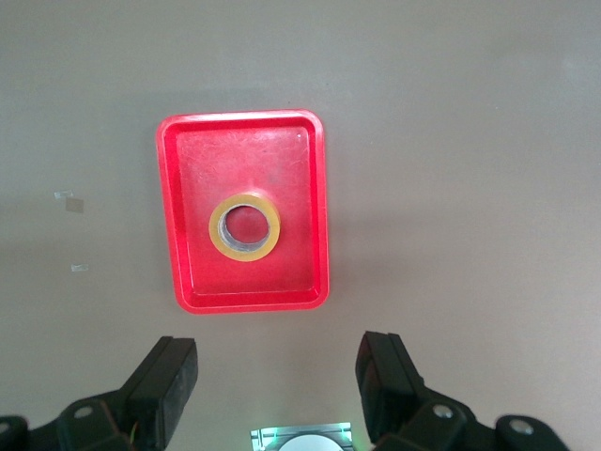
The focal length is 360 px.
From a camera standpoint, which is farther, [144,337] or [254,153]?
[144,337]

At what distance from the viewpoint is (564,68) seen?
577 millimetres

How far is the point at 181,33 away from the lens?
563mm

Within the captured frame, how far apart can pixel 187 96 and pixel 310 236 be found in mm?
305

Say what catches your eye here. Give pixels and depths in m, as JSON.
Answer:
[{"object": "red tray", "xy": [192, 187], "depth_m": 0.613}]

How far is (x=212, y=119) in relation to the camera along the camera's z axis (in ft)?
1.877

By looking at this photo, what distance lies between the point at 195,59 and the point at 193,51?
0.042ft

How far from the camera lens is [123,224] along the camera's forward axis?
0.626m

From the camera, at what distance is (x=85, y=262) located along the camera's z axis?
639mm

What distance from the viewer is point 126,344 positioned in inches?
26.49

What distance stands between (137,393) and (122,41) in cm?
57.7

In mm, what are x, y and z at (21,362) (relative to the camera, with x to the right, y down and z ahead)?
(-530, 254, 677)

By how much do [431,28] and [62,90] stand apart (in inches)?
23.43

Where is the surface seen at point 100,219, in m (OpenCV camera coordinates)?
(-0.349, -0.013, 0.624)

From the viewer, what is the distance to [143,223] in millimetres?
626

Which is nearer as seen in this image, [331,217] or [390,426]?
[390,426]

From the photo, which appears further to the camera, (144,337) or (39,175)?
(144,337)

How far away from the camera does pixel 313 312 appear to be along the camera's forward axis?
2.175 feet
